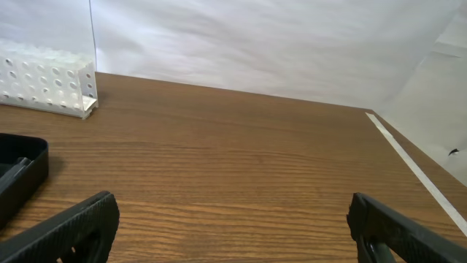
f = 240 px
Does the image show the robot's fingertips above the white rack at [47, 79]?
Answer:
No.
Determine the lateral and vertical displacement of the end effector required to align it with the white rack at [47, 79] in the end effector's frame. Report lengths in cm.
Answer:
29.4 cm left, 2.7 cm down.
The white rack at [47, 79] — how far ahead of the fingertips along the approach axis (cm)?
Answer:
28.8 cm.
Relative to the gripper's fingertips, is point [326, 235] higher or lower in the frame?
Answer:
Lower.
